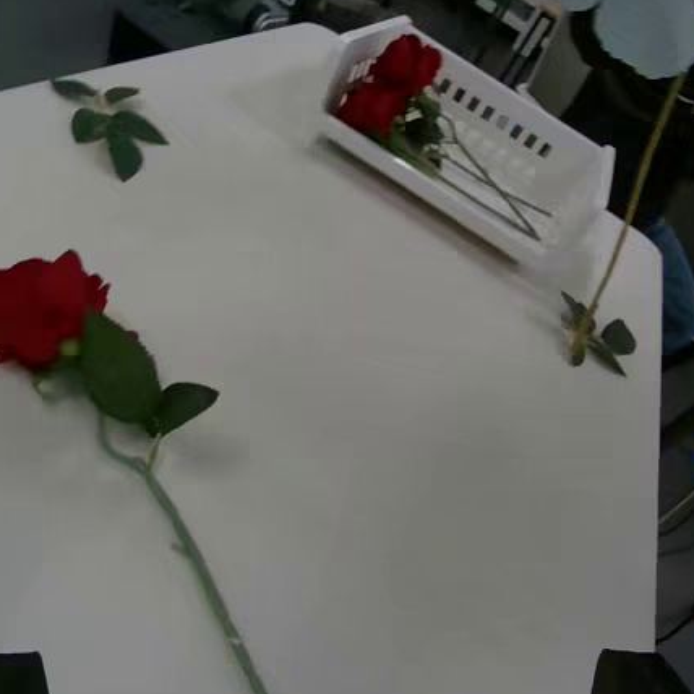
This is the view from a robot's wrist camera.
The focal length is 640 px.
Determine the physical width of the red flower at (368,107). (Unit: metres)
That'd be about 0.063m.
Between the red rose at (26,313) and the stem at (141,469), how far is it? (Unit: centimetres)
Just about 11.4cm.
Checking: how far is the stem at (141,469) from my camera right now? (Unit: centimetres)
38.9cm, roughly.
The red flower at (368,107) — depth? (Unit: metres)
I'd say 0.767m.
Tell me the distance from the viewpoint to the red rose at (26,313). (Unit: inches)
Its depth is about 14.2in.
